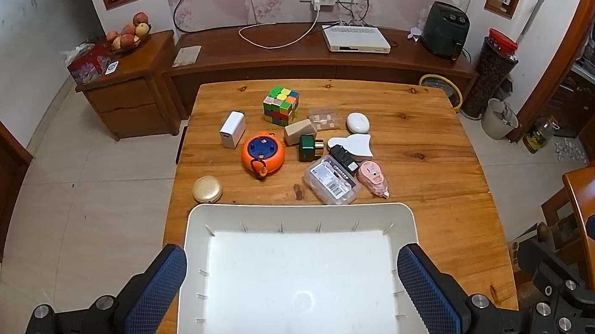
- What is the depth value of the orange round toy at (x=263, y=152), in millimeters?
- around 489 millimeters
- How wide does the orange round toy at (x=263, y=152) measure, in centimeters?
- around 8.1 centimeters
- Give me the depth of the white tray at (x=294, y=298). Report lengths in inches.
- around 15.3 inches
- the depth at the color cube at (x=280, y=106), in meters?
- around 0.528 meters
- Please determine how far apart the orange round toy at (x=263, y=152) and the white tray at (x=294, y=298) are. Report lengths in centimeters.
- around 26.7 centimeters
